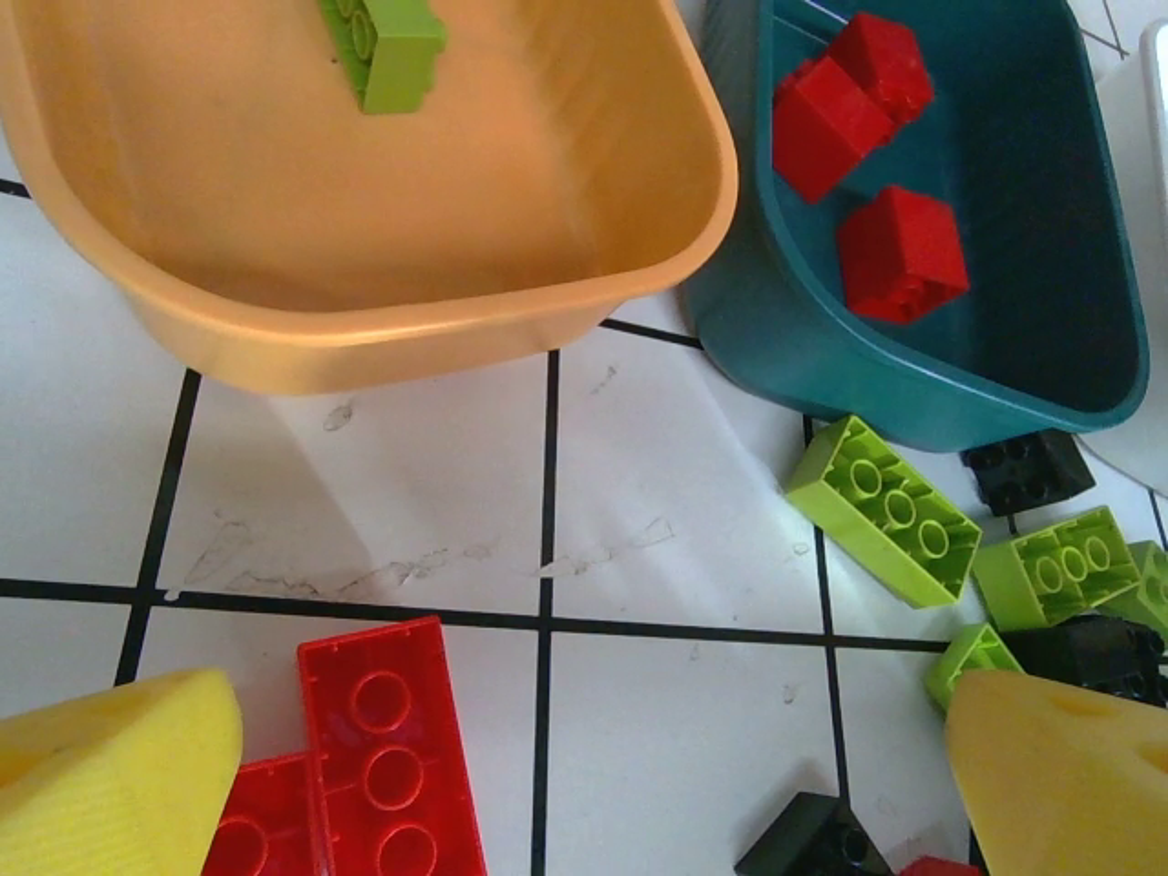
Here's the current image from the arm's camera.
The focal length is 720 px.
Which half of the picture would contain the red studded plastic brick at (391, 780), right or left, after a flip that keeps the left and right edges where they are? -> left
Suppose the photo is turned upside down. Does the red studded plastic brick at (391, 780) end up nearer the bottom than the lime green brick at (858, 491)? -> no
